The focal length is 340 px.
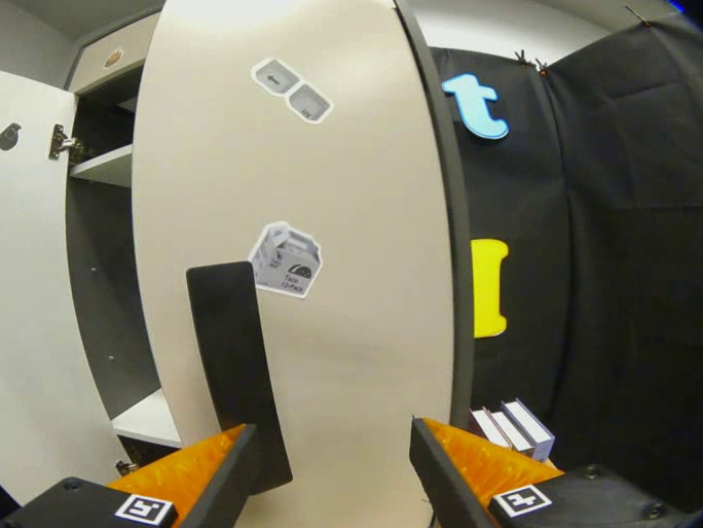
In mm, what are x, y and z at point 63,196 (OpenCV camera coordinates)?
(-409, -120, 330)

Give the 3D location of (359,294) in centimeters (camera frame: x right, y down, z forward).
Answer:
(0.7, 2.9, 27.0)

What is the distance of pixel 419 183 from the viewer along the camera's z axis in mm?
279

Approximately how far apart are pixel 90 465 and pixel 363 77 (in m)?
0.65

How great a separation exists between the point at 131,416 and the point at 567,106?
154.5 centimetres

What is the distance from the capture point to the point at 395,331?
0.911ft

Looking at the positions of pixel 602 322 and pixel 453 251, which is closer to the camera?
pixel 453 251

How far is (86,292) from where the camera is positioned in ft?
1.25

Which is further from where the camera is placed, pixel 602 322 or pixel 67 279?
pixel 602 322

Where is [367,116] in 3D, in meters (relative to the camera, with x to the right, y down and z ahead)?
(0.016, -0.148, 0.267)

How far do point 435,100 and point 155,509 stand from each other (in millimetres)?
372

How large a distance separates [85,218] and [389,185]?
0.46 m

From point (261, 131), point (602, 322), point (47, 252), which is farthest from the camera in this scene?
point (602, 322)

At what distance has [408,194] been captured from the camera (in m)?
0.28

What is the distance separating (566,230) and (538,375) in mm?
562

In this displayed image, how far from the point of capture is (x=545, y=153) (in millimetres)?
933

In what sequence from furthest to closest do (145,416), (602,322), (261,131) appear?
(602,322) → (145,416) → (261,131)

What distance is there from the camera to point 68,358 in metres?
0.31

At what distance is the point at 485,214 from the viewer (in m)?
0.94

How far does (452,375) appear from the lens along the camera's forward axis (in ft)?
0.96

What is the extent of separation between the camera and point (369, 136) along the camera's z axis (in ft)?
0.88

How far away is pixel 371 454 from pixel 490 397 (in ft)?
2.84

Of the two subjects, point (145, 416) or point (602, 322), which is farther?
point (602, 322)
